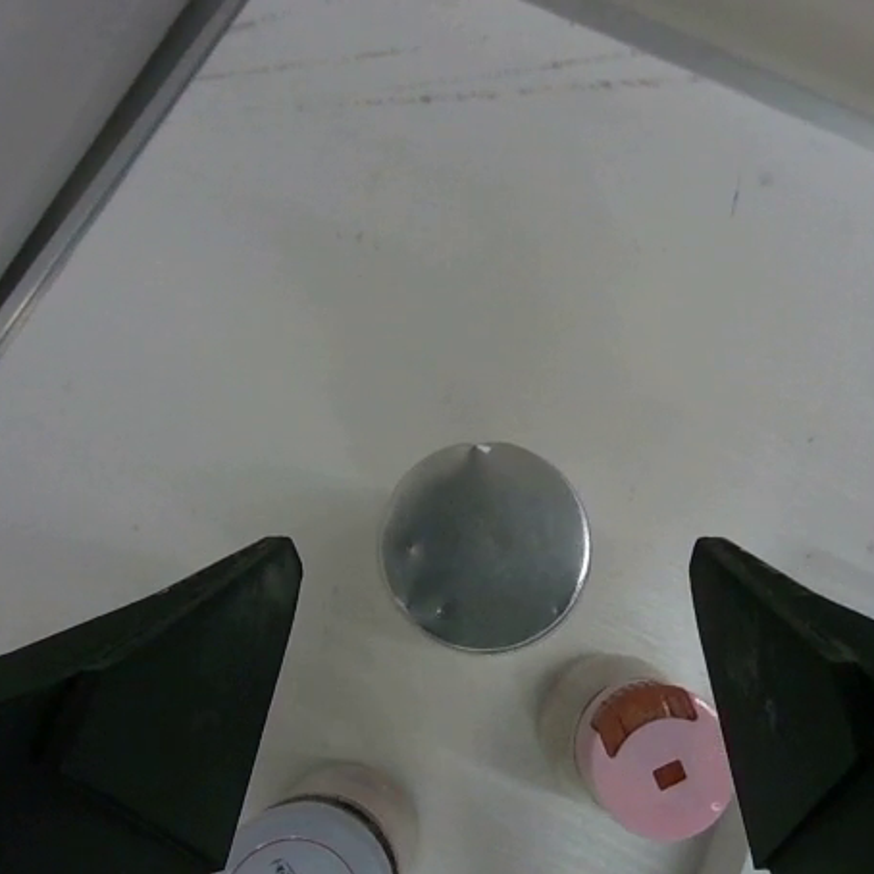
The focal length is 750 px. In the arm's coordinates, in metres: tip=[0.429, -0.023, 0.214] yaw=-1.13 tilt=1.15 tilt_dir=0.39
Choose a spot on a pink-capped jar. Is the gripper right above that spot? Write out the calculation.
Pink-capped jar: pixel (634, 740)
Where the gripper would land: (480, 587)
Error right in the image ~ 0.050 m
Error up in the image ~ -0.042 m
Image right, in the arm's axes = (cos(yaw), sin(yaw)) = (cos(-1.13), sin(-1.13)) = (0.427, -0.904)
Image up, in the arm's axes = (-sin(yaw), cos(yaw)) = (0.904, 0.427)
Move = error right * image right + error up * image up = 0.050 * (0.427, -0.904) + (-0.042) * (0.904, 0.427) = (-0.017, -0.063) m
Target = tip + move = (0.429, -0.023) + (-0.017, -0.063) = (0.412, -0.086) m
Distance to move = sqrt((-0.017)**2 + (-0.063)**2) = 0.065 m
Lined up (within 0.02 m)? 0.065 >= 0.02, so no
